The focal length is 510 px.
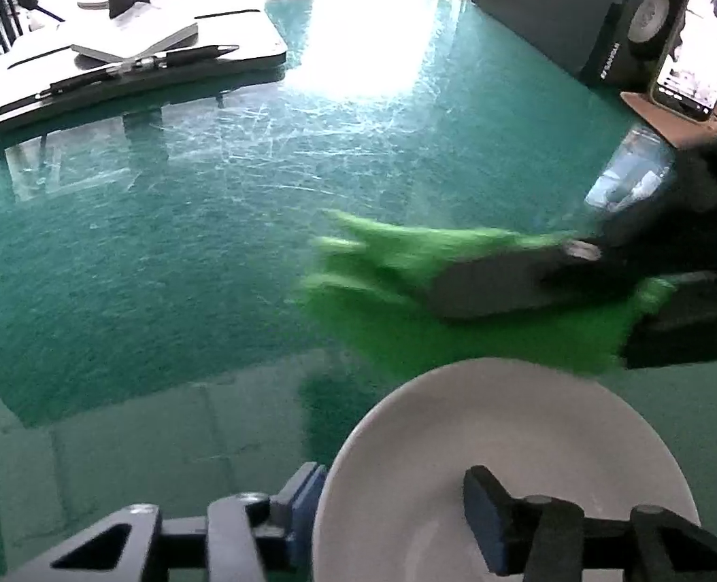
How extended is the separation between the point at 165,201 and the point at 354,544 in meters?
0.195

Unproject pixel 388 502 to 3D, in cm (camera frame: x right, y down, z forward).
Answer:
(0.7, 5.2, 11.7)

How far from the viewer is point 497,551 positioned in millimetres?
92

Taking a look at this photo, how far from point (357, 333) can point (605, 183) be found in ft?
0.795

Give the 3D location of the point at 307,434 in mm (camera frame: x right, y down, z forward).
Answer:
(-19, 51, 175)

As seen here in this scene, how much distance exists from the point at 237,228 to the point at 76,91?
18.4 cm

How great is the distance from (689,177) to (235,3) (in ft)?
1.393

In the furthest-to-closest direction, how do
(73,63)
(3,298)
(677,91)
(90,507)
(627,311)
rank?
1. (677,91)
2. (73,63)
3. (3,298)
4. (90,507)
5. (627,311)

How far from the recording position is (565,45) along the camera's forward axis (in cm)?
41.2

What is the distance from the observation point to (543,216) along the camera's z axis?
10.65 inches

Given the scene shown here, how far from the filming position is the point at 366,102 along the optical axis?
12.65 inches

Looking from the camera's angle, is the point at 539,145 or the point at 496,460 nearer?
the point at 496,460

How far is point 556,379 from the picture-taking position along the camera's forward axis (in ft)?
0.405

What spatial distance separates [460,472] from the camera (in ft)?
0.412

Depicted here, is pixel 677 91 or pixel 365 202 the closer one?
pixel 365 202

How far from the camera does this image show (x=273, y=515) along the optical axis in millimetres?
105

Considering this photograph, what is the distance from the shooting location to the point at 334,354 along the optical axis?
0.647ft
